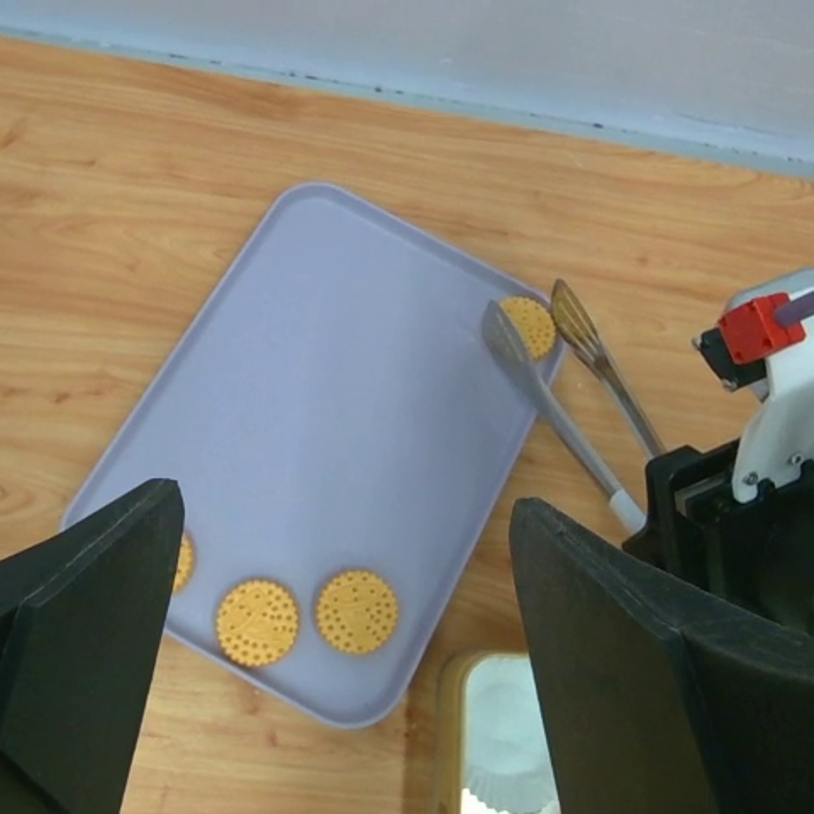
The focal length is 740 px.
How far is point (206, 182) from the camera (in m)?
0.514
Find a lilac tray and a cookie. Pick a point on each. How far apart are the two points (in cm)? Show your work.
Lilac tray: pixel (331, 416), depth ≈ 46.7 cm
Cookie: pixel (356, 609), depth ≈ 42.5 cm
Offset in the image plane ≈ 11.3 cm
Depth offset = 46.7 - 42.5 = 4.2 cm
Total distance = √(offset in the image plane² + depth offset²) = √(11.3² + 4.2²) = 12.1 cm
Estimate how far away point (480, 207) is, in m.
0.529
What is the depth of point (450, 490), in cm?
45.9
